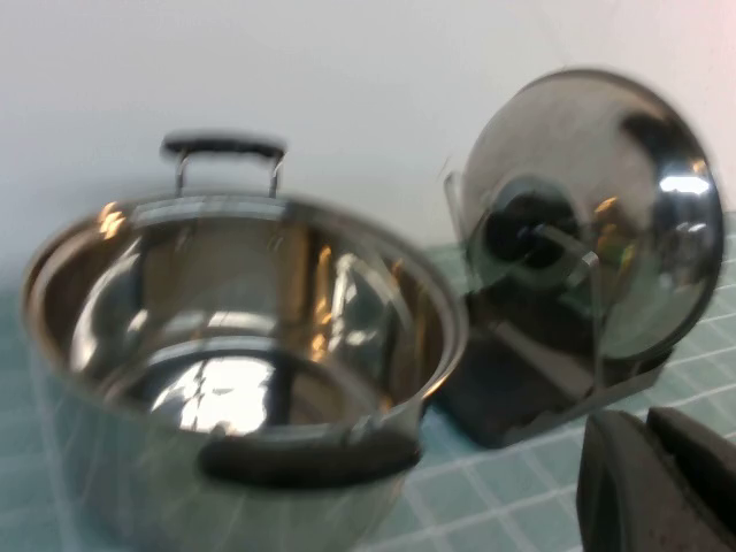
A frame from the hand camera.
[INFO] farther of pixel x=32, y=429 and pixel x=148, y=500: pixel x=32, y=429
[INFO] depth at pixel x=638, y=113 (centimeters): 47.4
[INFO] pixel x=313, y=361 camera range (centimeters): 51.1
